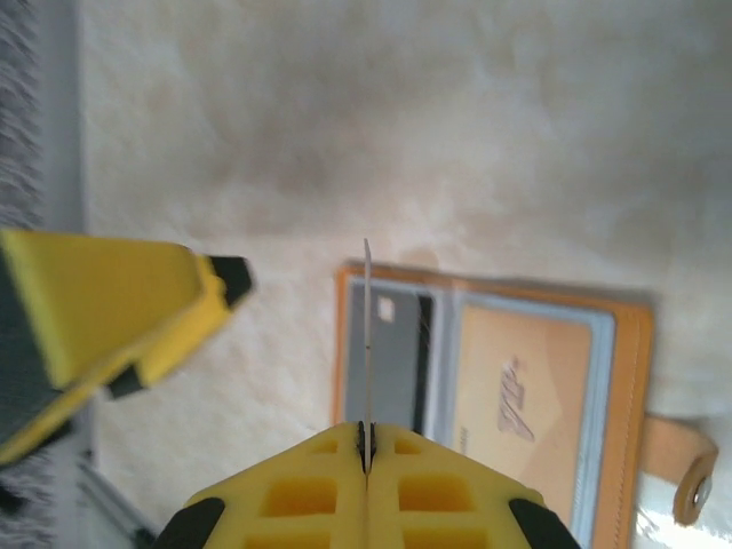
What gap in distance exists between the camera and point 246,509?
0.201 feet

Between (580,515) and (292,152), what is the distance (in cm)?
24.9

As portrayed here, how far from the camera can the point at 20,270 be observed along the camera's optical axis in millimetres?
91

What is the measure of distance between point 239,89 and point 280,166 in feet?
0.260

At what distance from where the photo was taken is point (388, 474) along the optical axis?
0.070 m

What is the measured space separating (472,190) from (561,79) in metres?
0.057

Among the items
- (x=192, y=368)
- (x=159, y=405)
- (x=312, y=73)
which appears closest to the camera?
(x=312, y=73)

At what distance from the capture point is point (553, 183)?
0.601 ft

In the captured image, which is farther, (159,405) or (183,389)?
(159,405)

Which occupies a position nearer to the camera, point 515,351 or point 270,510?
point 270,510

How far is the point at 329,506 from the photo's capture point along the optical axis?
71mm

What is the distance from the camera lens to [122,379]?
7.05 inches

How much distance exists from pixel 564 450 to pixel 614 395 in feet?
0.098

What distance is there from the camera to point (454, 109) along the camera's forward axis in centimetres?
21.2

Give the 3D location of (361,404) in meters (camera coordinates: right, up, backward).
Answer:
(-0.002, -0.073, -0.262)

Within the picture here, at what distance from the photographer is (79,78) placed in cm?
57.1

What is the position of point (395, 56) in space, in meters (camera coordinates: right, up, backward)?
(0.015, 0.116, -0.234)

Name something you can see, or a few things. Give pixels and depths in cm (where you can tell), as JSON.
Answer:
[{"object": "open orange-tan leather-look card holder", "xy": [627, 366], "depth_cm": 15.9}, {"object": "thin pale plastic card", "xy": [367, 309]}]
